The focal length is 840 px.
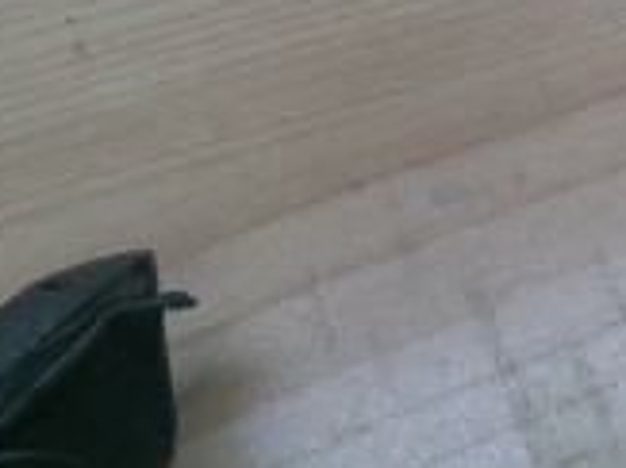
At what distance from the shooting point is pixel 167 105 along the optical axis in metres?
0.125

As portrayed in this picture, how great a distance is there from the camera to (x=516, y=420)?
0.095 m

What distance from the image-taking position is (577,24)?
0.386ft

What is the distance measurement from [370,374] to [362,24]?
5.4 cm

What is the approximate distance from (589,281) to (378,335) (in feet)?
0.089

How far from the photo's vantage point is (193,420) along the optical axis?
0.339 feet

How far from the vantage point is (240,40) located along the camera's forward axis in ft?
0.419

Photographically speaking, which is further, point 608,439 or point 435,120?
point 435,120

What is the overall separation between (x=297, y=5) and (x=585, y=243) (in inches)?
2.27

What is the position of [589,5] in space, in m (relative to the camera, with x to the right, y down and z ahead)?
(0.041, -0.034, 0.119)

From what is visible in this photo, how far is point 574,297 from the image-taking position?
0.100 metres

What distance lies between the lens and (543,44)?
0.117 m

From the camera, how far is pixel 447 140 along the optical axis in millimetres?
113

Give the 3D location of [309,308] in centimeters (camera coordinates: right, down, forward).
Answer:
(0.0, 0.9, 10.7)

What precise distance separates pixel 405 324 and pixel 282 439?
0.78 inches

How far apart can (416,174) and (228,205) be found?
0.083 feet

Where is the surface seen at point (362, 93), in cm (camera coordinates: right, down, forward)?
(0.7, -2.0, 11.9)

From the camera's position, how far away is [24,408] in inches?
2.72

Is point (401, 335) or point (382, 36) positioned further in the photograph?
point (382, 36)
